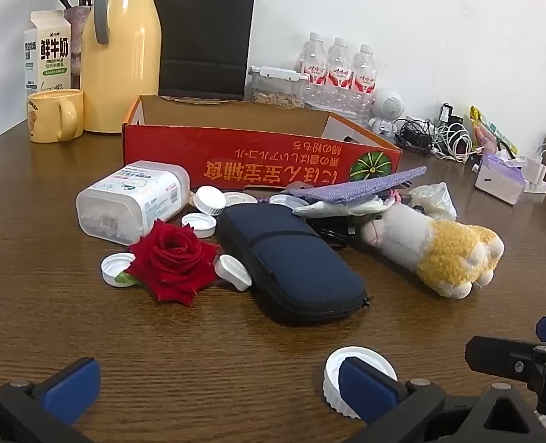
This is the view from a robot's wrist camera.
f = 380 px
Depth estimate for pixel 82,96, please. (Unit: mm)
540 millimeters
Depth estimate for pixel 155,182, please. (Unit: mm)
294 millimeters
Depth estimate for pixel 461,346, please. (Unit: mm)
246 millimeters
